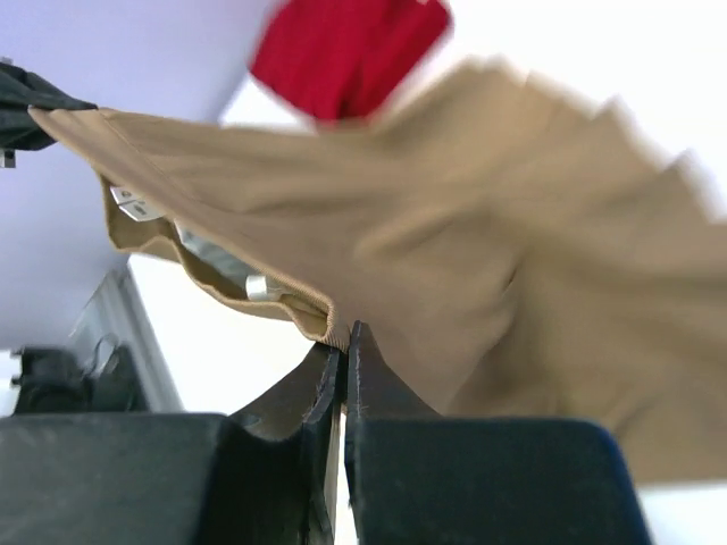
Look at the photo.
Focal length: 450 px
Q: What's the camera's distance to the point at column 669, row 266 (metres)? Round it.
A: It's roughly 0.28 m from the lens.
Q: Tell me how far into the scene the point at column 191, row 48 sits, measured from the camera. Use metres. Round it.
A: 0.71 m.
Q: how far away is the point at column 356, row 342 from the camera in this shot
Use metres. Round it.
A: The depth is 0.12 m.
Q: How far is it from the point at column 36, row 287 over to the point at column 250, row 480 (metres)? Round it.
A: About 0.92 m.
